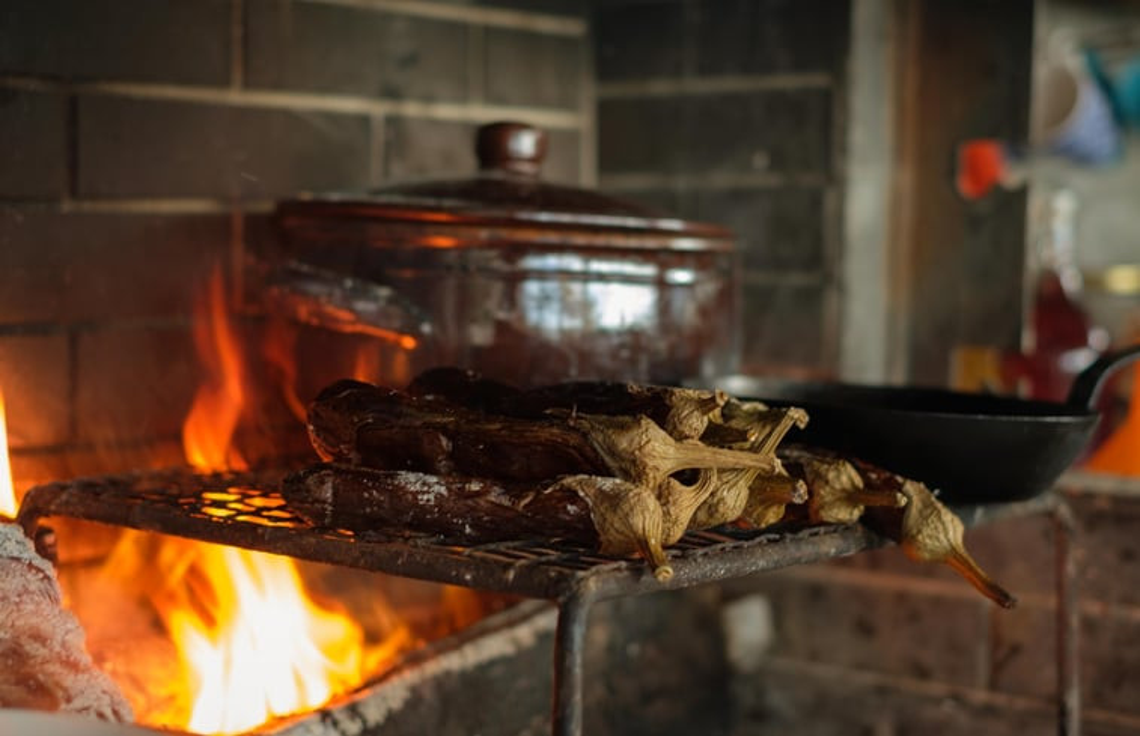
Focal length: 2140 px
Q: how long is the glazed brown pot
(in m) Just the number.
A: 0.27
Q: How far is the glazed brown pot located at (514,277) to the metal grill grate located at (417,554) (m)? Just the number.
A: 0.30
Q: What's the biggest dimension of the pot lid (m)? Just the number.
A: 0.28
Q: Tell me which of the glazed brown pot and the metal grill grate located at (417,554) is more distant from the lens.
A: glazed brown pot
